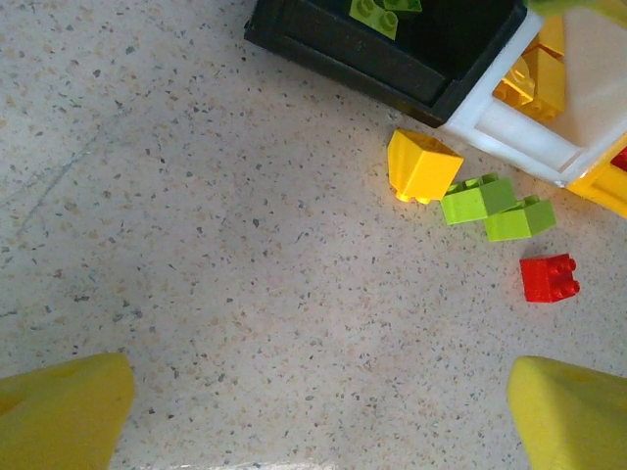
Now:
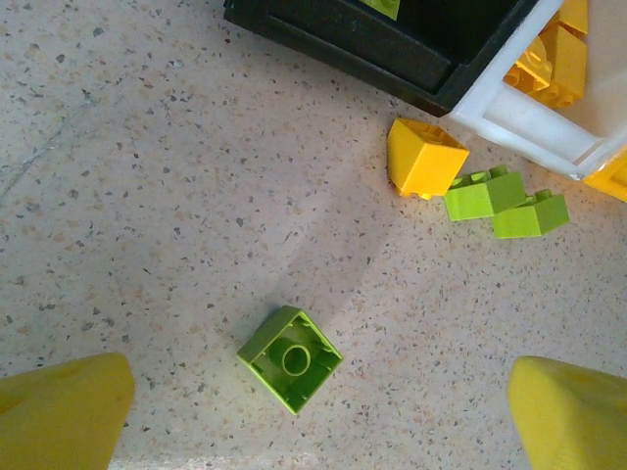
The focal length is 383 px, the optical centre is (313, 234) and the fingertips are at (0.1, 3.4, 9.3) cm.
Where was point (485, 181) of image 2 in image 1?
[478, 186]
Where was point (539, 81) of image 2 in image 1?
[523, 96]
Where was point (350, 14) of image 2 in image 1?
[355, 35]
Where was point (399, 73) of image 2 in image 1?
[398, 88]
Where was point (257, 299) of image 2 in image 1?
[272, 294]
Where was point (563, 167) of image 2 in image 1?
[549, 175]
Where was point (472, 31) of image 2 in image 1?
[463, 51]
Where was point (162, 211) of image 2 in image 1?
[185, 211]
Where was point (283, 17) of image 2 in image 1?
[296, 37]
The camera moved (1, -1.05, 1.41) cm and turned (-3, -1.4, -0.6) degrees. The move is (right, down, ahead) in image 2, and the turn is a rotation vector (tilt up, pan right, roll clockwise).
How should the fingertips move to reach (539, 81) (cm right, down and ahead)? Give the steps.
In image 1: (523, 96)
Lens distortion: small
Without the rotation = (523, 96) rotated by (3, 1.4, 0.6) degrees = (541, 73)
Shift in y = 73 − 81 = -8 px, too small to triangulate
Estimated depth ≈ 20.5 cm
Right of the camera ≈ 12.3 cm
Down from the camera ≈ -8.3 cm
Offset = (right, down, depth) − fingertips = (12.3, -8.3, 20.5) − (0.1, 3.4, 9.3) = (12.2, -11.7, 11.2) cm
If I closed now, would that point be between the fingertips? no
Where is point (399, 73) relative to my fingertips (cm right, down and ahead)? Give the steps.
In image 1: (398, 88)
Lens distortion: small
Without the rotation = (398, 88) rotated by (3, 1.4, 0.6) degrees = (412, 65)
Shift in x = 412 − 399 = 13 px
Pixels from centre = 412 − 313 = 99 px
Depth = (focal length × move right − pixels from centre × move ahead) / shift = (383 × 1 − 99 × 1.41) / 13 = (383 − 139.59) / 13 = 243.41 / 13 = 18.7 cm
Right of the camera = (x − centre x) × depth / focal length = (399 − 313) × 18.7 / 383 = 4.2 cm
Down from the camera = (y − centre y) × depth / focal length = (73 − 234) × 18.7 / 383 = -7.9 cm
Offset = (right, down, depth) − fingertips = (4.2, -7.9, 18.7) − (0.1, 3.4, 9.3) = (4.1, -11.3, 9.4) cm
If I closed now, would that point be between the fingertips? no
